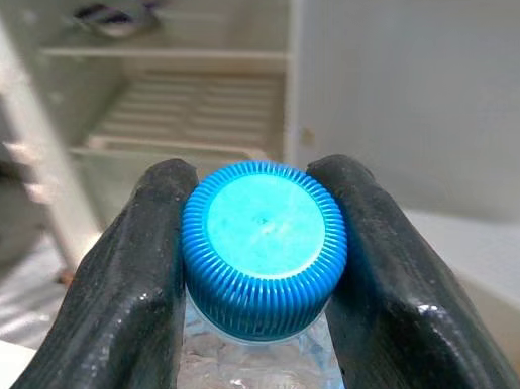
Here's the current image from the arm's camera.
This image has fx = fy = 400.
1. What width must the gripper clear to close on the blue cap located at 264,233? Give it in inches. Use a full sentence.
To fit around the blue cap located at 264,233, the fingers should spread 1.1 inches.
